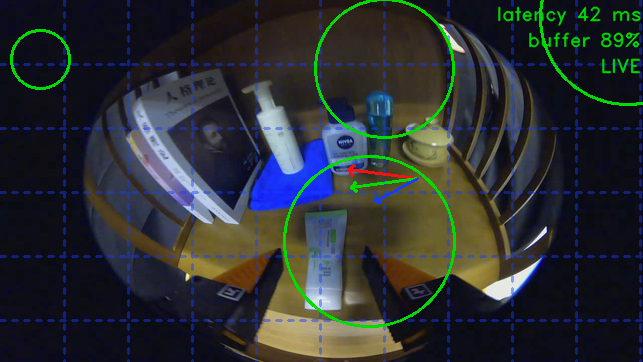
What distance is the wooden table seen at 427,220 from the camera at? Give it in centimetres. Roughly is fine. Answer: 18
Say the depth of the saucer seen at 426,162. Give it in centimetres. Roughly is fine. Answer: 22
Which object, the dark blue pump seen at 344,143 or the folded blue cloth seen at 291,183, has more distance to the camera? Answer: folded blue cloth
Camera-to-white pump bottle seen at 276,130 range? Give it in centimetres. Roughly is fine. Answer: 22
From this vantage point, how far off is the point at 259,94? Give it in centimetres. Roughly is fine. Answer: 18
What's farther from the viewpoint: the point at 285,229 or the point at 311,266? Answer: point at 285,229
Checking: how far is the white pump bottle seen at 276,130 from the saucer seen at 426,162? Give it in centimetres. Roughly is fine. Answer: 24
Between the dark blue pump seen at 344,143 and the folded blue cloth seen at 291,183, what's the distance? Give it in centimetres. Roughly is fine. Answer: 10
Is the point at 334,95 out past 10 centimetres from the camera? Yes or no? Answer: yes
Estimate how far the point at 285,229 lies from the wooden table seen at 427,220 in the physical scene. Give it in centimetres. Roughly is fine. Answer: 20
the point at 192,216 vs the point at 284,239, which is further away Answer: point at 192,216
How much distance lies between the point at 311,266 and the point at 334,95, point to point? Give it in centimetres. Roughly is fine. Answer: 30
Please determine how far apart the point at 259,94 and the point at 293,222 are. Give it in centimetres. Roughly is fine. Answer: 22
